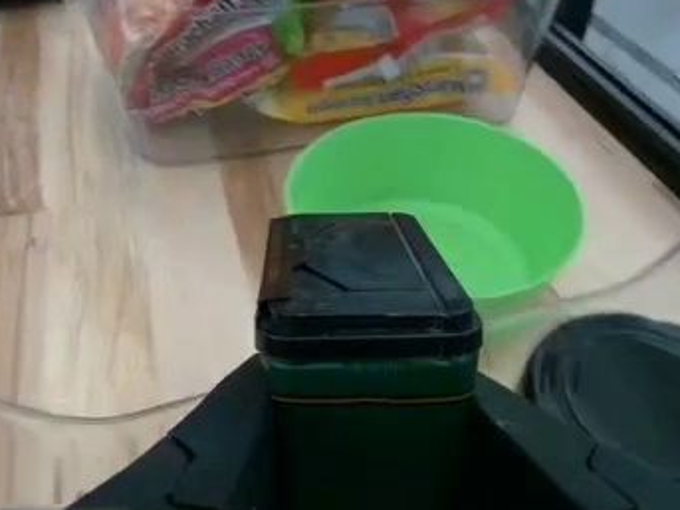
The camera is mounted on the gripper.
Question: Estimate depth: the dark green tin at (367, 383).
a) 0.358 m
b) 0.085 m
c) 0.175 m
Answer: b

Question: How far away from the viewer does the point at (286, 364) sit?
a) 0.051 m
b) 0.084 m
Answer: b

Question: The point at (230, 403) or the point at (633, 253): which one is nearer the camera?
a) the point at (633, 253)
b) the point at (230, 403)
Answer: b

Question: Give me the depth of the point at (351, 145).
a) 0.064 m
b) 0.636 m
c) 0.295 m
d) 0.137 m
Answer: c

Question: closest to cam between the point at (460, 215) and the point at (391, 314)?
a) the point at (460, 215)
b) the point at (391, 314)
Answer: b

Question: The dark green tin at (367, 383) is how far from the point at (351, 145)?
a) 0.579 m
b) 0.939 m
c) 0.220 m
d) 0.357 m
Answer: c

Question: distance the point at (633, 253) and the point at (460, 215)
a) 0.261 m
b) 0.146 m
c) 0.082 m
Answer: c

